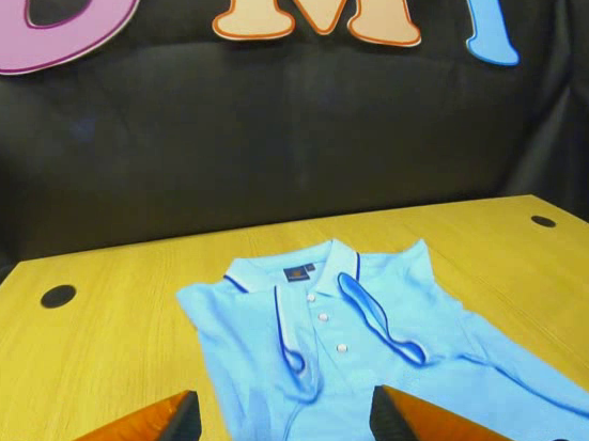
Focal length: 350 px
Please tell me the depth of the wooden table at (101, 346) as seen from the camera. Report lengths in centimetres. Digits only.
28.0
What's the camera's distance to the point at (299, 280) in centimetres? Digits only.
39.5
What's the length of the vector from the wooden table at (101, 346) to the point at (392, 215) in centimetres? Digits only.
48.9
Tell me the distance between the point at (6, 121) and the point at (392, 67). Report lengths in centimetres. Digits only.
59.1
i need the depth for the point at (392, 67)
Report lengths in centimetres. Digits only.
48.2
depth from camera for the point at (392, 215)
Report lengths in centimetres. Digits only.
57.1
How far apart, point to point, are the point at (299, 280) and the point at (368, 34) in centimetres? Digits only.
42.3
